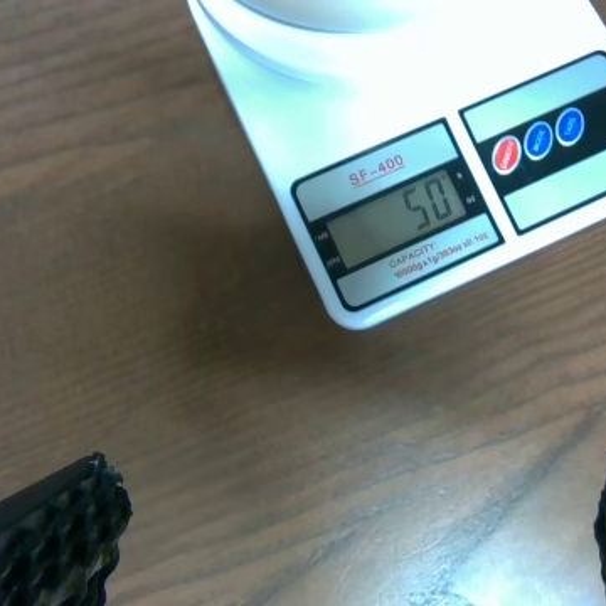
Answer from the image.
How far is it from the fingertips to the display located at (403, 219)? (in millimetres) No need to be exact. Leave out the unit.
135

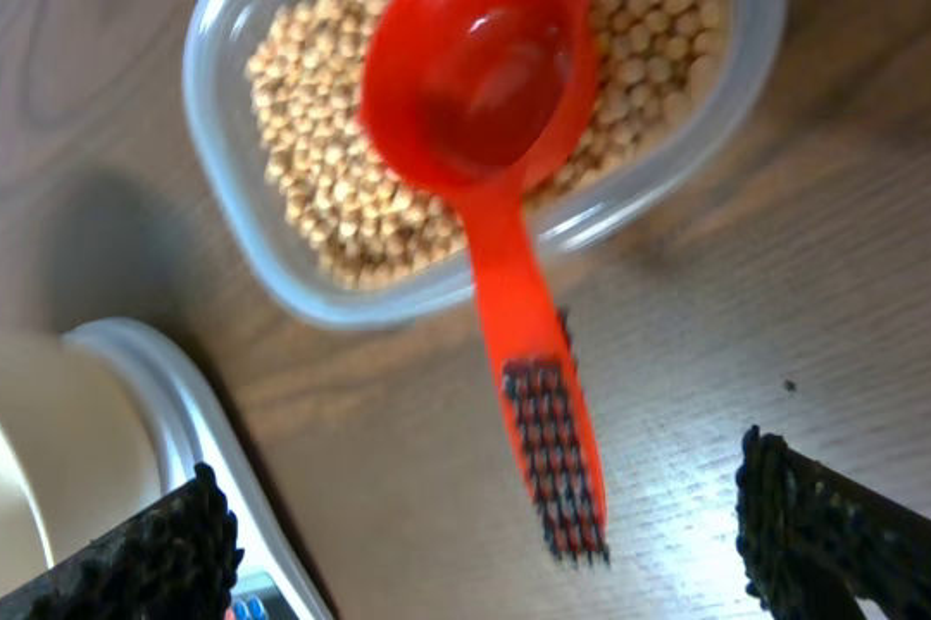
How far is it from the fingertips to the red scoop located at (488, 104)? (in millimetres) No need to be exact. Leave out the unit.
114

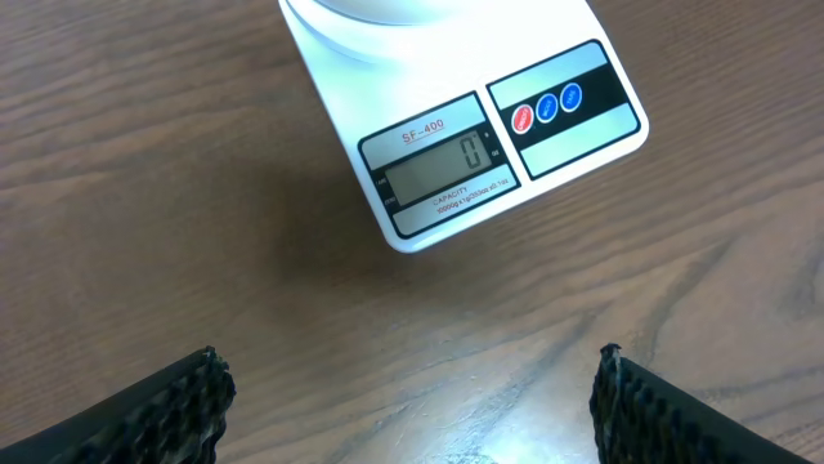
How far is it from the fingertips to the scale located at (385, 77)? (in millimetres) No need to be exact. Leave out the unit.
166

